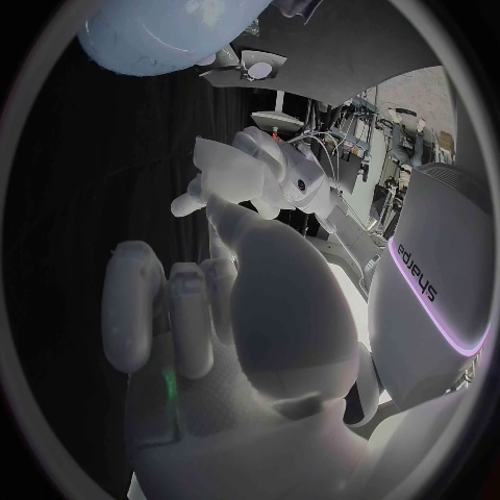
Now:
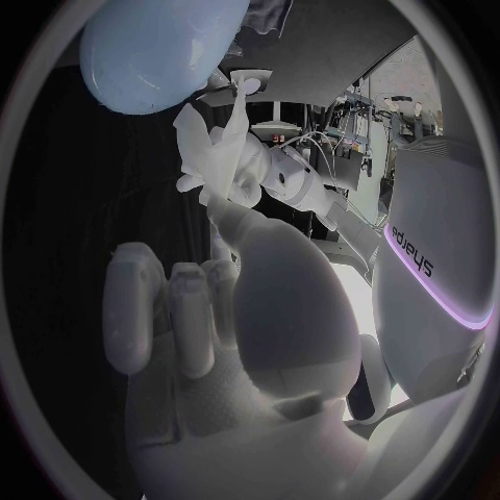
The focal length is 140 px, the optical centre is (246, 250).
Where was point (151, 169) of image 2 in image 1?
[144, 146]
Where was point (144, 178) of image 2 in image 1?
[135, 156]
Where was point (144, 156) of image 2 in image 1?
[137, 132]
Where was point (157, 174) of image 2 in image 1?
[150, 152]
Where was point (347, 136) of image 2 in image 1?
[348, 139]
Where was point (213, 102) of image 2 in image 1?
[215, 81]
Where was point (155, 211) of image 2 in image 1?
[145, 192]
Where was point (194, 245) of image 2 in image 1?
[184, 230]
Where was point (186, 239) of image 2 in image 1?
[176, 223]
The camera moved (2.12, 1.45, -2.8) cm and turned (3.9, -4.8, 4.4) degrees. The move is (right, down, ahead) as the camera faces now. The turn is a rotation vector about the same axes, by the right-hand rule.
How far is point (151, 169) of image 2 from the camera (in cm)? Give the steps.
Same point in image 1: (144, 146)
Lens distortion: too large to triangulate
Estimated depth ≈ 62.6 cm
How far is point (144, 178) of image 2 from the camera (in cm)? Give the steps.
Same point in image 1: (135, 156)
Lens distortion: too large to triangulate
Estimated depth ≈ 59.1 cm
